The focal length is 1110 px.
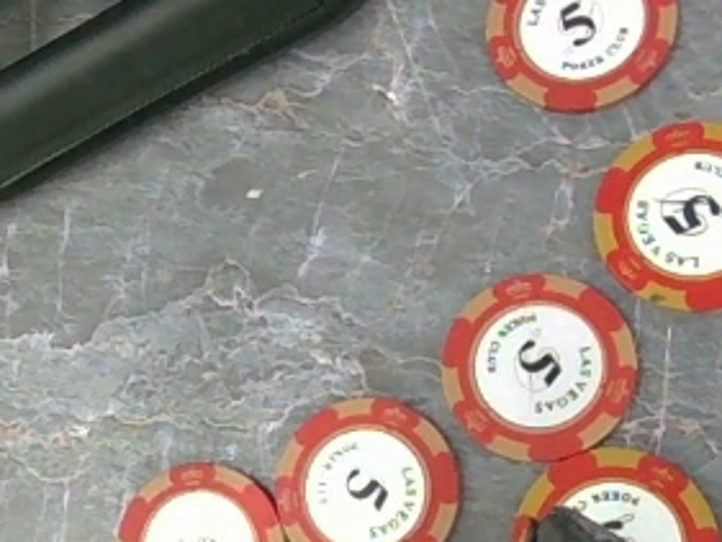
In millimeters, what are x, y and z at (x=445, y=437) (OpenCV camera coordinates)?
(18, 36, 239)

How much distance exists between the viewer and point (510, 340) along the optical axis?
24.0 cm

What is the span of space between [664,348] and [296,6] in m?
0.108

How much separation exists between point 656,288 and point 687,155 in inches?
1.13

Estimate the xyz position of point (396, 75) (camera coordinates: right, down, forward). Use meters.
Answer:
(0.007, -0.044, 0.262)

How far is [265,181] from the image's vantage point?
262 millimetres

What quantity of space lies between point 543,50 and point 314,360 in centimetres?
8.4

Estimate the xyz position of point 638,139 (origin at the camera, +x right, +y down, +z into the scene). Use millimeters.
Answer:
(58, -27, 249)

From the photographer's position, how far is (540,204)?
0.249m

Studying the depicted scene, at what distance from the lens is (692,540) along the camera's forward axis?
0.223m

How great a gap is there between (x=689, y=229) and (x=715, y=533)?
62 mm

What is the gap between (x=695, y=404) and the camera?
232mm

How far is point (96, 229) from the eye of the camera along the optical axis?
0.878 ft

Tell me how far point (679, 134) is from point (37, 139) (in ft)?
0.463

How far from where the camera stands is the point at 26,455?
256mm

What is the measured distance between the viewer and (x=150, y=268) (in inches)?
10.33

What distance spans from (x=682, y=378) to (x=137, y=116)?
0.138 metres

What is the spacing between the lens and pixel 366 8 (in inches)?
10.55
